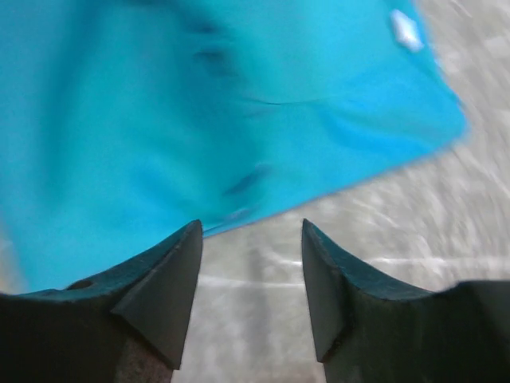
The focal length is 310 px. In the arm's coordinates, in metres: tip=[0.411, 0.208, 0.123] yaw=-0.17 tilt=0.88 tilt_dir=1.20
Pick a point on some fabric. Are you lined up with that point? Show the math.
Fabric: pixel (156, 115)
Spot straight below the gripper: (227, 210)
Offset right in the picture ≈ -0.052 m
Offset up in the picture ≈ 0.071 m
Picture right, in the arm's axes = (cos(yaw), sin(yaw)) = (cos(-0.17), sin(-0.17)) = (0.986, -0.169)
Picture up, in the arm's axes = (-sin(yaw), cos(yaw)) = (0.169, 0.986)
Move = offset right · picture right + offset up · picture up = -0.052 · (0.986, -0.169) + 0.071 · (0.169, 0.986) = (-0.039, 0.079) m
Target = tip + move = (0.411, 0.208) + (-0.039, 0.079) = (0.372, 0.287) m
Length of the move = √((-0.039)² + 0.079²) = 0.088 m
Lined up (within 0.02 m)? 0.088 ≥ 0.02, so no
